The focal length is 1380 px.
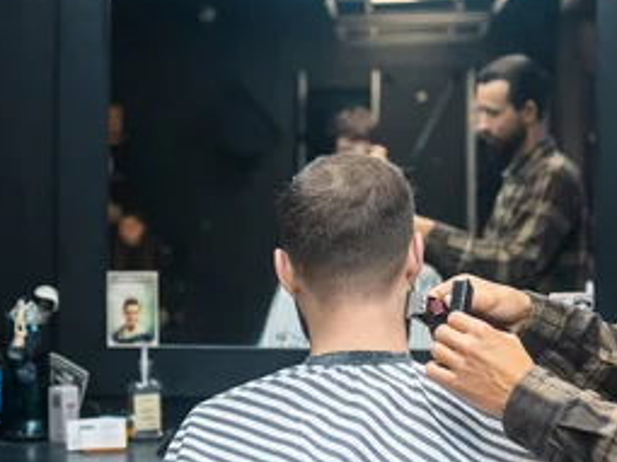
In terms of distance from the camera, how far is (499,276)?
284 centimetres

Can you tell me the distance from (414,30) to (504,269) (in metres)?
0.53

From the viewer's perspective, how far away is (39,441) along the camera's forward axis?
2.77 metres

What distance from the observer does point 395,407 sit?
1.72 metres

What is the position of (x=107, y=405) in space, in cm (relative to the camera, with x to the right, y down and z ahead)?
(-42, 36, 289)

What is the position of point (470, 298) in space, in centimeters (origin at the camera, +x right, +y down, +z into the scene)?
(25, 10, 209)

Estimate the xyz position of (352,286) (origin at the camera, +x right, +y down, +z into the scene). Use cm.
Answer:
(6, 7, 180)

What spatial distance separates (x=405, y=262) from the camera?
182 centimetres

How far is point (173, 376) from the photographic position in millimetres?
2875

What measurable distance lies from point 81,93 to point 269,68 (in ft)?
1.29

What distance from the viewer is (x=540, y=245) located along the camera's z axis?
285cm

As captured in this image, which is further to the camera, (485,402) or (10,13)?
(10,13)

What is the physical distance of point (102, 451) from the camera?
2635mm

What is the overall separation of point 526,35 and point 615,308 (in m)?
0.59

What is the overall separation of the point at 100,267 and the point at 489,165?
83cm

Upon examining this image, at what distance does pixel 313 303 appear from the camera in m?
1.81

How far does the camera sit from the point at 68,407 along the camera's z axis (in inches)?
108

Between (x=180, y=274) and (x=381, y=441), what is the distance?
125 cm

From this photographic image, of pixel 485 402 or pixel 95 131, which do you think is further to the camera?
pixel 95 131

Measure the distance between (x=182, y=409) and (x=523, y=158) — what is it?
0.88 metres

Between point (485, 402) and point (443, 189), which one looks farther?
point (443, 189)
